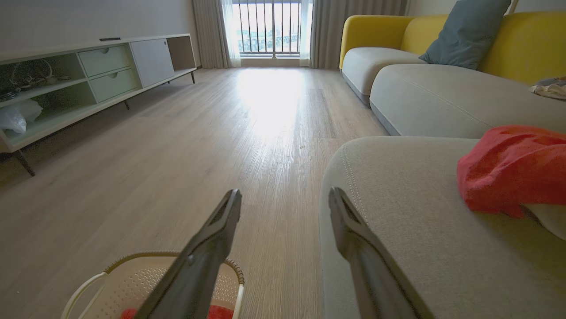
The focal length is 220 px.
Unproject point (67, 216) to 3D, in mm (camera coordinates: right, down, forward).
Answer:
(-775, 203, 762)

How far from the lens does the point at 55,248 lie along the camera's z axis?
0.65 metres

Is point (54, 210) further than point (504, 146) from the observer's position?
Yes

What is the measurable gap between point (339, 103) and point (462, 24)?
2.849 ft

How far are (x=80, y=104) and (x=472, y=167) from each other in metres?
1.74

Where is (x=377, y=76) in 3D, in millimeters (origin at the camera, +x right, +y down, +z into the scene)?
(612, -539, 1415)

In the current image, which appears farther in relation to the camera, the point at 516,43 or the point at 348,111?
the point at 348,111

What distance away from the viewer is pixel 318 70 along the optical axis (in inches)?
116.99

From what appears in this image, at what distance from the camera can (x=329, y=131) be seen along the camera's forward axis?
1.33 metres

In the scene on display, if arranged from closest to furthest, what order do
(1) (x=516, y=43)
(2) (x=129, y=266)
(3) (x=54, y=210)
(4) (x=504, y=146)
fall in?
(4) (x=504, y=146) → (2) (x=129, y=266) → (3) (x=54, y=210) → (1) (x=516, y=43)

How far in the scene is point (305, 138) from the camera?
1.26 metres

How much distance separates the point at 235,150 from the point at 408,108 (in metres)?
0.84

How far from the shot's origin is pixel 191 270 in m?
0.07

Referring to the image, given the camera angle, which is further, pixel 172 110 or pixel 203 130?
pixel 172 110

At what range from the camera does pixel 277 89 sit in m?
2.16

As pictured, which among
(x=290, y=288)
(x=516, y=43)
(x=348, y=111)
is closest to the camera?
(x=290, y=288)

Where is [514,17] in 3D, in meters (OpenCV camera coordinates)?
(1.155, -0.708, 1.016)

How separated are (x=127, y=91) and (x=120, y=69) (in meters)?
0.14

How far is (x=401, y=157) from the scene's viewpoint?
0.39 metres

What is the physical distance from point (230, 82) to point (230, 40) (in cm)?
89.2

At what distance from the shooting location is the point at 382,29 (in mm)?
2251

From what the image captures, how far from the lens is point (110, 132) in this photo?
1.37 meters

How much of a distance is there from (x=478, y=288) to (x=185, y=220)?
748mm
